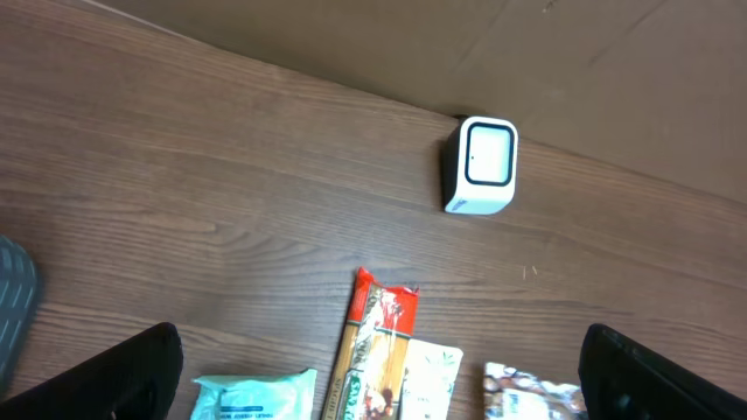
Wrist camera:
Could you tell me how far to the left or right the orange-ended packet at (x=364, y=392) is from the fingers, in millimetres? left 13 millimetres
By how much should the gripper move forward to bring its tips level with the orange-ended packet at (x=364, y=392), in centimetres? 22.5 centimetres
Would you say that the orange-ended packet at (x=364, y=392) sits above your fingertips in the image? no
